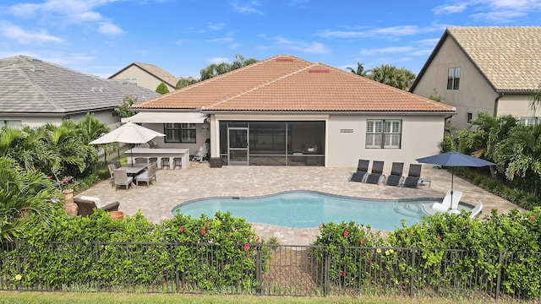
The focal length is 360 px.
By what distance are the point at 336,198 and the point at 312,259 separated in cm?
960

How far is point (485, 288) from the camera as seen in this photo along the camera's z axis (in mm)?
9203

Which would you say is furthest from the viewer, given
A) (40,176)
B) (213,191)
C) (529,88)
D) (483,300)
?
(529,88)

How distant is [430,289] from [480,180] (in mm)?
13761

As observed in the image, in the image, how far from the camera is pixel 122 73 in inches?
2943

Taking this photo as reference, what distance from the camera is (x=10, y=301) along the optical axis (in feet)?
28.3

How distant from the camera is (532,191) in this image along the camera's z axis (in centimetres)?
1738

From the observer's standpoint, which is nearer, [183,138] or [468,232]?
[468,232]

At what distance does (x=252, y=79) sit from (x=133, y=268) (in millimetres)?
24890

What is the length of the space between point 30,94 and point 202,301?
26614mm

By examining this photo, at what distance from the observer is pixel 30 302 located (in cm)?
861

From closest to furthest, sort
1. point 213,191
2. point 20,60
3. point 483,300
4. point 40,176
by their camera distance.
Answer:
point 483,300, point 40,176, point 213,191, point 20,60

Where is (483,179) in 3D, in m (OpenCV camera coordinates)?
(11.97, 1.55, 20.36)

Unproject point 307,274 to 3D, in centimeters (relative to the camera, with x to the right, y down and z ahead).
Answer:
(100, 335, 986)

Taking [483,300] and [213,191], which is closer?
[483,300]

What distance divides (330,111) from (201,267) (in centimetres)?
1771

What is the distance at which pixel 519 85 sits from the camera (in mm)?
24625

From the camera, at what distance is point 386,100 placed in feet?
84.8

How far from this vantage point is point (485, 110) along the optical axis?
2617 centimetres

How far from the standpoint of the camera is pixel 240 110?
25.1m

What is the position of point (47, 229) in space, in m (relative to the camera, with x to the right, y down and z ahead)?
(-5.77, 2.00, 9.37)

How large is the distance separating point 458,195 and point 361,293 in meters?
9.85
